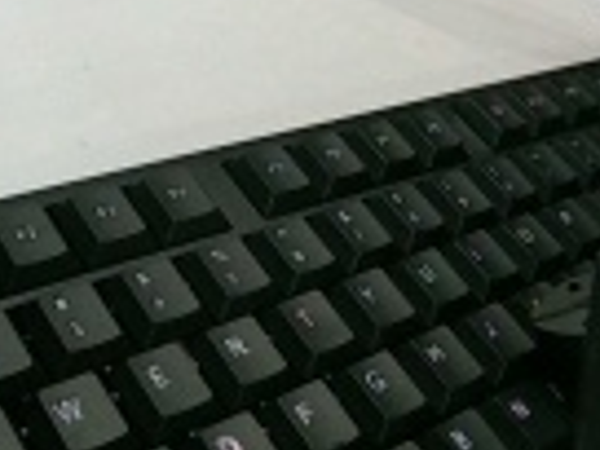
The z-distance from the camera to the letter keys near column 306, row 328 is 0.20 meters.
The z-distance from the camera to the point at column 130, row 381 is 0.17 meters.
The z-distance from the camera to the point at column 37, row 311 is 0.18 meters.
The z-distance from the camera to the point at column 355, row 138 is 0.25 meters.
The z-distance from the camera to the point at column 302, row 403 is 0.19 meters.
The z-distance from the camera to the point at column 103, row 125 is 0.26 meters.
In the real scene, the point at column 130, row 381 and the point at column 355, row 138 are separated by 0.10 meters, point to point.
